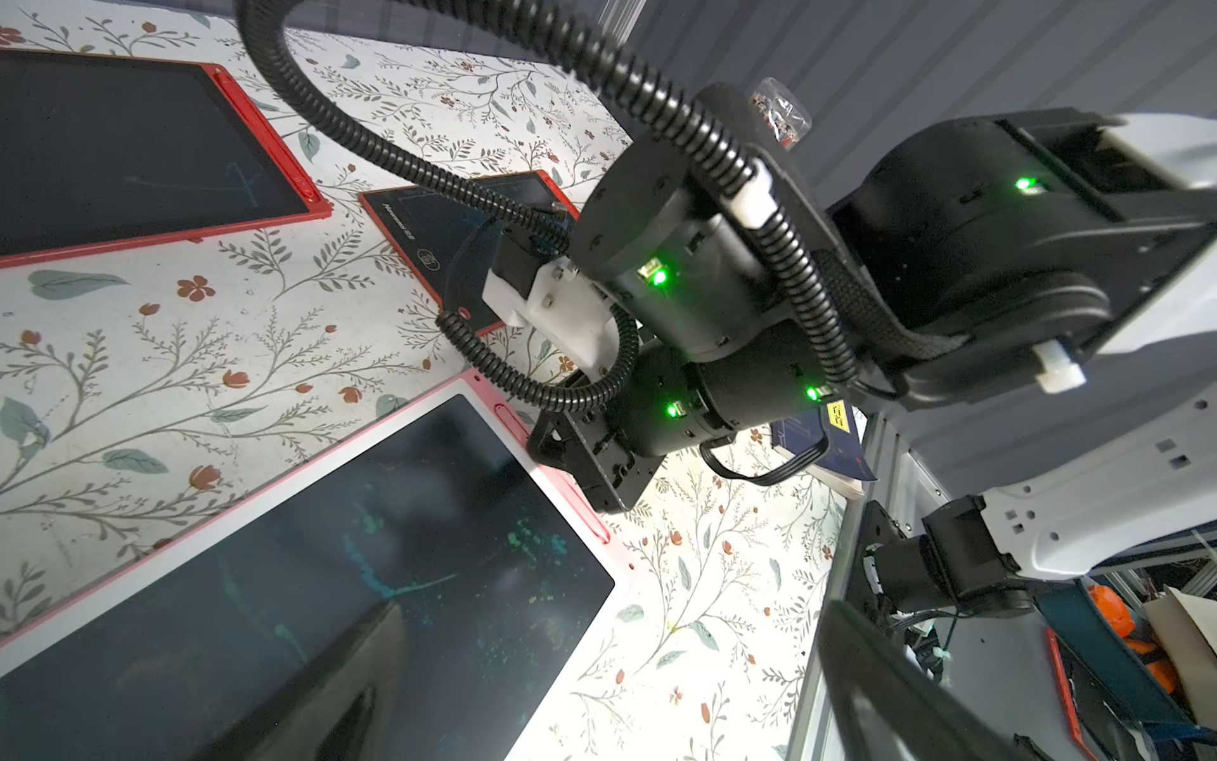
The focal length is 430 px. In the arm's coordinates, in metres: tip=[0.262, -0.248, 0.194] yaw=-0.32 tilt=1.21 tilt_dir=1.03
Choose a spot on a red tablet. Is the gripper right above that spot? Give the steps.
Red tablet: pixel (146, 154)
Spot straight below the gripper: (434, 690)
Gap right in the image ≈ -0.241 m
Gap up in the image ≈ 0.248 m
Image right, in the arm's axes = (cos(yaw), sin(yaw)) = (cos(-0.32), sin(-0.32)) = (0.949, -0.315)
Image up, in the arm's axes = (-sin(yaw), cos(yaw)) = (0.315, 0.949)
Move = gap right × image right + gap up × image up = -0.241 × (0.949, -0.315) + 0.248 × (0.315, 0.949) = (-0.151, 0.311) m
New position = tip + move = (0.262, -0.248) + (-0.151, 0.311) = (0.111, 0.063) m
Distance to move = √((-0.151)² + 0.311²) = 0.346 m
Lined up (within 0.02 m)? 0.346 ≥ 0.02, so no
